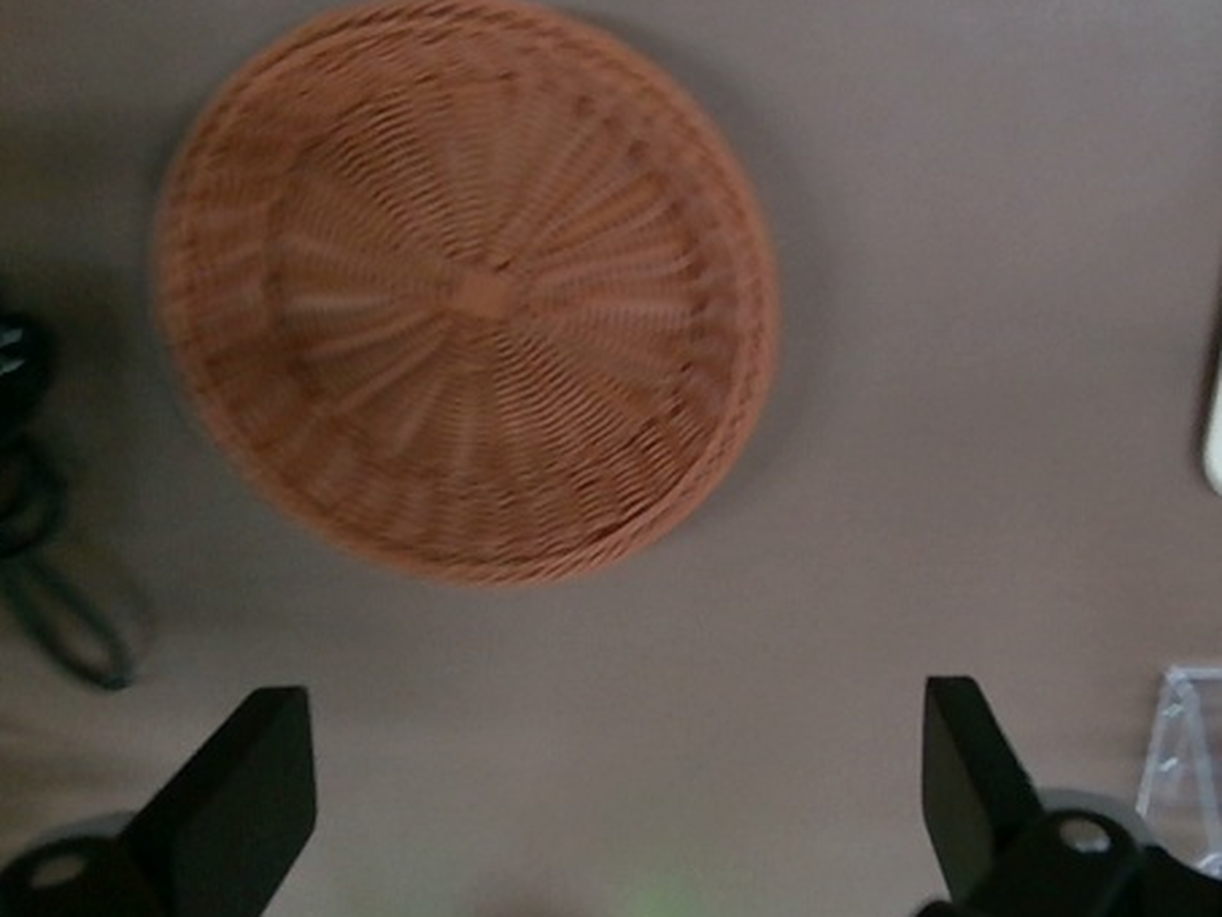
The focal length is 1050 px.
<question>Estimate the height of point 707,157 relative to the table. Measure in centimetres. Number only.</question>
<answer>4.4</answer>
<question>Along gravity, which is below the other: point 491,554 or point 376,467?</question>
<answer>point 376,467</answer>
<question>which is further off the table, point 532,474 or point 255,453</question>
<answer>point 255,453</answer>
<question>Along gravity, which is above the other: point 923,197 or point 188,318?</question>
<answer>point 188,318</answer>
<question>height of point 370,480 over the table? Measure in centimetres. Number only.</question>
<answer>2.6</answer>
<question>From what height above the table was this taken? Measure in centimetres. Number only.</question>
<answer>53.4</answer>
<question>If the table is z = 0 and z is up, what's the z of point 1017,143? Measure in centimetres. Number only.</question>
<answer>0.0</answer>
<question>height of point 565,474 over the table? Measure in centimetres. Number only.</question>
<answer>1.8</answer>
